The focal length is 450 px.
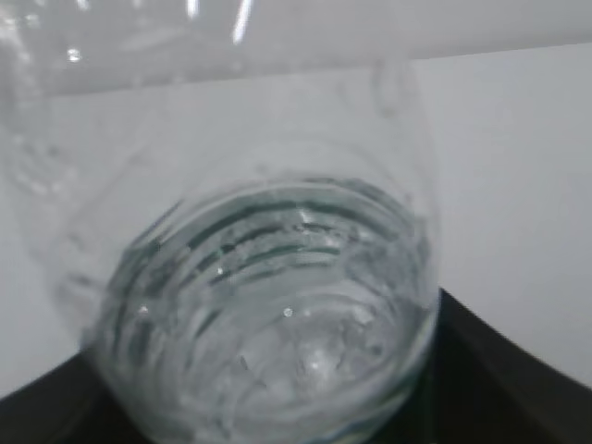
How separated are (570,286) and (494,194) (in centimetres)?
5.7

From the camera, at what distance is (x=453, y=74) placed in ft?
1.04

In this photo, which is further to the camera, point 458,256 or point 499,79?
point 499,79

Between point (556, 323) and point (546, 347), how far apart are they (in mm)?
11

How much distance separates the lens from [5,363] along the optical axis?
178 millimetres

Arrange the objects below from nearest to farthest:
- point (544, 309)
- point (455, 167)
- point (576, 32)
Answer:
point (544, 309)
point (455, 167)
point (576, 32)

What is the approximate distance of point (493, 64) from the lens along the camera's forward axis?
12.56 inches

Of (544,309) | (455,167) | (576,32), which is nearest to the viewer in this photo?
(544,309)

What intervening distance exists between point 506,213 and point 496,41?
0.21 meters

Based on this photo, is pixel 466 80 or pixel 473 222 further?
pixel 466 80

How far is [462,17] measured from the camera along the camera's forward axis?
0.34 meters

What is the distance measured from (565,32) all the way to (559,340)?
0.925ft

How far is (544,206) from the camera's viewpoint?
203 millimetres

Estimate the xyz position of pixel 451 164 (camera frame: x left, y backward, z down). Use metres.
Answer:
(-0.080, -0.236, -0.021)

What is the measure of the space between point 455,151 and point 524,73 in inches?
4.07

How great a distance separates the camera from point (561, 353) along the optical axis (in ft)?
0.49

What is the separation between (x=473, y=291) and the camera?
172mm

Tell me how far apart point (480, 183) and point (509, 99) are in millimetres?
89

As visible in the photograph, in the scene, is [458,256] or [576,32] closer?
[458,256]

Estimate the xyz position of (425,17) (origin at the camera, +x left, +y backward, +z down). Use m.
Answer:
(-0.097, -0.348, -0.143)

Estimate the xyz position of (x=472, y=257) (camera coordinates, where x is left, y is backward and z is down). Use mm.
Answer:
(-71, -185, 21)

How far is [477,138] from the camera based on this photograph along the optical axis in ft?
0.83

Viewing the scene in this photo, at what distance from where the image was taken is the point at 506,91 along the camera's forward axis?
0.944 ft
